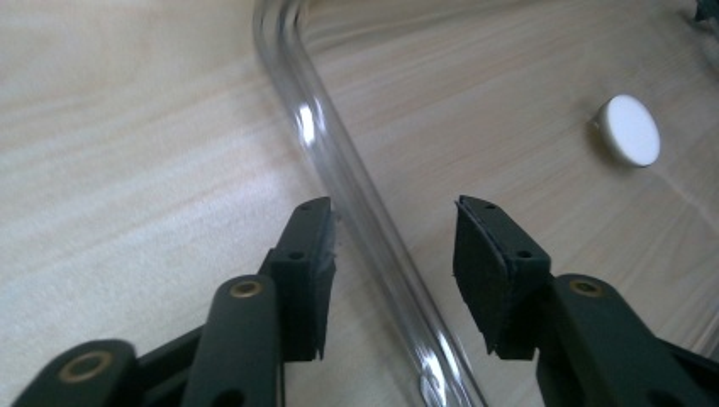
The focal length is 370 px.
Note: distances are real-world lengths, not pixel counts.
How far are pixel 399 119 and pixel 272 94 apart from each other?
4.8 cm

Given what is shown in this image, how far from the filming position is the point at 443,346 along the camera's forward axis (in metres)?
0.12

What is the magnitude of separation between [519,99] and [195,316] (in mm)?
160

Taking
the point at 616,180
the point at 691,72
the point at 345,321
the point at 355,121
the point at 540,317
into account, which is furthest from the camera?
the point at 691,72

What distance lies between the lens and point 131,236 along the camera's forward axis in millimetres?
99

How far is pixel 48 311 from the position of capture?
3.47 inches

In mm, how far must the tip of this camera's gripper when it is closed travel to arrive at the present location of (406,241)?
16

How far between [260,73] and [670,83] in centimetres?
24.9

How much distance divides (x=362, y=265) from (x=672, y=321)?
148 mm

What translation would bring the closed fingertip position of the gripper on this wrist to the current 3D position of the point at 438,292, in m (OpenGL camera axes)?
(0.017, -0.023, -0.012)

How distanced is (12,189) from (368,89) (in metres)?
0.11

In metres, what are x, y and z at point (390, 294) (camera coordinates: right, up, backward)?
(0.010, -0.029, -0.120)

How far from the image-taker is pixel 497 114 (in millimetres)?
163

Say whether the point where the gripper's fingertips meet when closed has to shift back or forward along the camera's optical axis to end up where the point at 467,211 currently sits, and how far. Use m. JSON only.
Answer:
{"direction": "back", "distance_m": 0.027}

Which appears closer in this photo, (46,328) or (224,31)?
(46,328)

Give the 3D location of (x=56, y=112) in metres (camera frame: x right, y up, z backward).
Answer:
(-0.084, 0.025, -0.101)

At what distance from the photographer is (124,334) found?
0.09 meters

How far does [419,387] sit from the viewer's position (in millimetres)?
114

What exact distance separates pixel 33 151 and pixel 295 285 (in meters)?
0.08

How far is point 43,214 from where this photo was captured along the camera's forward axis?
0.09 metres

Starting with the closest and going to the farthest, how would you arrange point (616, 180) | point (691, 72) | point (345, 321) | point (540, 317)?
point (540, 317)
point (345, 321)
point (616, 180)
point (691, 72)

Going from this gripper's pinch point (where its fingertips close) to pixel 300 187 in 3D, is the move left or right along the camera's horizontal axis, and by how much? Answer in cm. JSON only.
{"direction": "left", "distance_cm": 2.9}

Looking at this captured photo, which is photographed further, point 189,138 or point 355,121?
point 355,121

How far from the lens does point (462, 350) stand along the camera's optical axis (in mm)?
122

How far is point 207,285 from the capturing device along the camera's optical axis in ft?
0.33

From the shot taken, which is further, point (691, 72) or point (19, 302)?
point (691, 72)

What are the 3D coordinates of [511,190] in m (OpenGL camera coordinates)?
(0.063, 0.005, -0.152)
